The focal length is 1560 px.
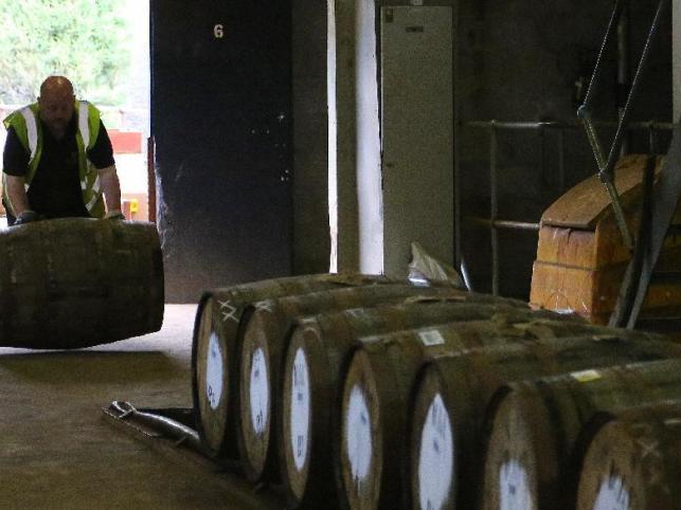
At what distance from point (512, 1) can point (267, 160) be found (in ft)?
6.71

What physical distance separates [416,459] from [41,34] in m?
30.3

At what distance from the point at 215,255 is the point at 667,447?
8.29 metres

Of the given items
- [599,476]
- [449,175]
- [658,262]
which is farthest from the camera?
[449,175]

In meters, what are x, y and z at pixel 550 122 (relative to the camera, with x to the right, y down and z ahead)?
(1.21, -0.76, 9.02)

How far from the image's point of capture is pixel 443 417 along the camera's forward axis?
12.7 ft

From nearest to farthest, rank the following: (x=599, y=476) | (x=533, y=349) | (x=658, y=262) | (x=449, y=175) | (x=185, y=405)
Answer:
(x=599, y=476), (x=533, y=349), (x=185, y=405), (x=658, y=262), (x=449, y=175)

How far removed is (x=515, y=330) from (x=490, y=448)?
2.01 feet

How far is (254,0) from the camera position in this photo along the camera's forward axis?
11.0 meters

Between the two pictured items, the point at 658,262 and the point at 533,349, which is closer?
the point at 533,349

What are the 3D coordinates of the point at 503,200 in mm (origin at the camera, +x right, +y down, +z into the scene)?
(1136, -380, 10928)

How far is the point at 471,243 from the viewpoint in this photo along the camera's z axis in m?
10.9

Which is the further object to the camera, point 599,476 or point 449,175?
point 449,175

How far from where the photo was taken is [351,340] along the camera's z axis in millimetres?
4613

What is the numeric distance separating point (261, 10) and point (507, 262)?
2.49m

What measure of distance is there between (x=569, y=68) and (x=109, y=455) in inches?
233

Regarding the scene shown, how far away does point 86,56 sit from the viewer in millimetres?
33426

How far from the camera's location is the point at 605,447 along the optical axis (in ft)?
10.4

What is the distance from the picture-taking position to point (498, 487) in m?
3.61

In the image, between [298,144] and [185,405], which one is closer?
[185,405]

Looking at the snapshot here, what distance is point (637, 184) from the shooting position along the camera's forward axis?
26.5 ft

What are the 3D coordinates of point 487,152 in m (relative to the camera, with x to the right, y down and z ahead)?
(1.02, -0.71, 10.81)

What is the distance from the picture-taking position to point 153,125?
11047 millimetres
